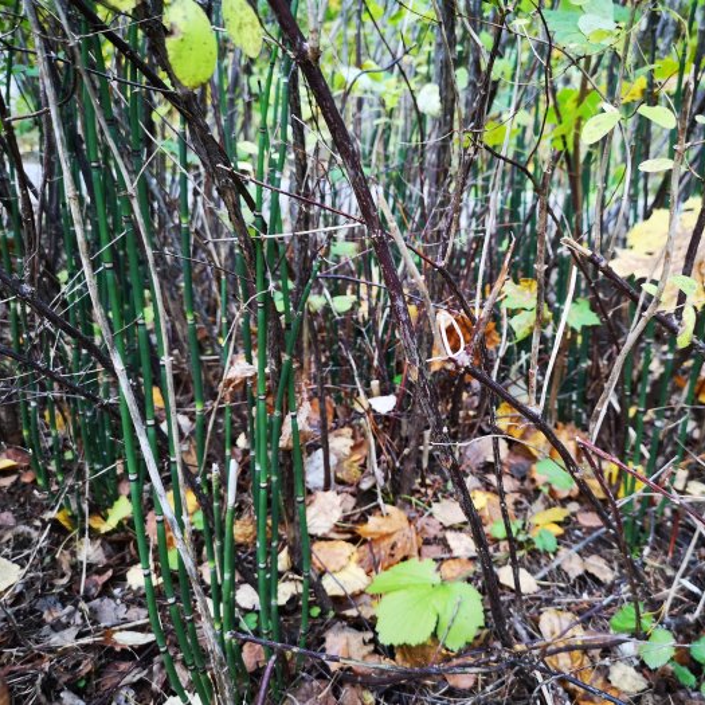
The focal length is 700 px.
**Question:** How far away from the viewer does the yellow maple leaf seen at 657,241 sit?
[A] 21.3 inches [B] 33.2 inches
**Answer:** B

